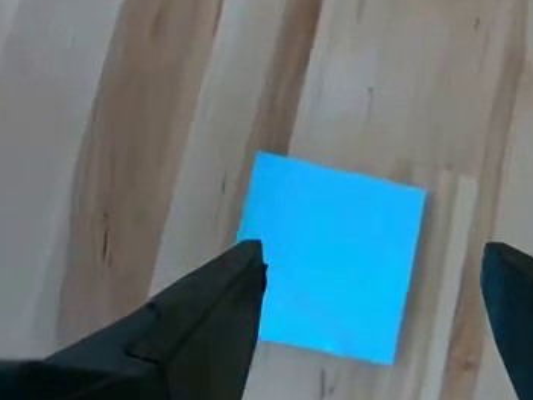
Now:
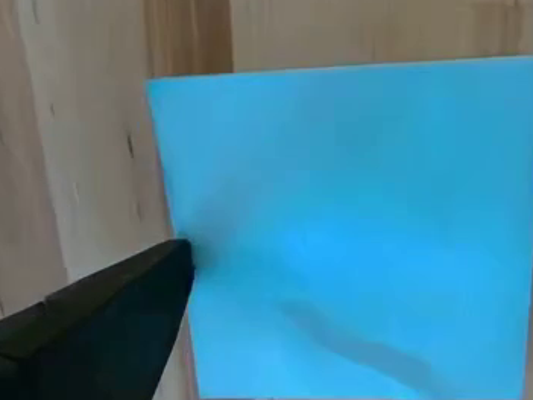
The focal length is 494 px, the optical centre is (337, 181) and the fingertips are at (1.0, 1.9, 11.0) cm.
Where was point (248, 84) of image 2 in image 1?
[300, 170]
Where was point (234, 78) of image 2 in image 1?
[291, 162]
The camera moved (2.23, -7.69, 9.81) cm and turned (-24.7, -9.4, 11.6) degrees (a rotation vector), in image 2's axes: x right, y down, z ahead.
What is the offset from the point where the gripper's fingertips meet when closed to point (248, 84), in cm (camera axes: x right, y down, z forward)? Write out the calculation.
Same point in image 1: (300, 170)
Lens distortion: small
Without the rotation = (300, 170) rotated by (24.7, 9.4, -11.6) degrees = (357, -58)
Disparity in y = -58 - 84 = -142 px
Pixels from centre = -58 - 181 = -239 px
Depth = (focal length * move down - pixels from centre * move ahead) / disparity = (494 * (-7.69) - (-239) * 9.81) / (-142) = (-3798.86 - (-2344.59)) / (-142) = -1454.27 / (-142) = 10.2 cm
Right of the camera = (x - centre x) * depth / focal length = (248 - 337) * 10.2 / 494 = -1.8 cm
Down from the camera = (y - centre y) * depth / focal length = (84 - 181) * 10.2 / 494 = -2.0 cm
From the fingertips = (right, down, depth) - fingertips = (-1.8, -2.0, 10.2) - (1.0, 1.9, 11.0) = (-2.8, -3.9, -0.8) cm
Would closing now pinch that exact spot? no
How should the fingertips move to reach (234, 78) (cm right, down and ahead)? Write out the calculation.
Same point in image 1: (291, 162)
Lens distortion: small
Without the rotation = (291, 162) rotated by (24.7, 9.4, -11.6) degrees = (346, -66)
Disparity in y = -66 - 78 = -144 px
Pixels from centre = -66 - 181 = -247 px
Depth = (focal length * move down - pixels from centre * move ahead) / disparity = (494 * (-7.69) - (-247) * 9.81) / (-144) = (-3798.86 - (-2423.07)) / (-144) = -1375.79 / (-144) = 9.6 cm
Right of the camera = (x - centre x) * depth / focal length = (234 - 337) * 9.6 / 494 = -2.0 cm
Down from the camera = (y - centre y) * depth / focal length = (78 - 181) * 9.6 / 494 = -2.0 cm
From the fingertips = (right, down, depth) - fingertips = (-2.0, -2.0, 9.6) - (1.0, 1.9, 11.0) = (-3.0, -3.9, -1.4) cm
Would closing now pinch that exact spot? no
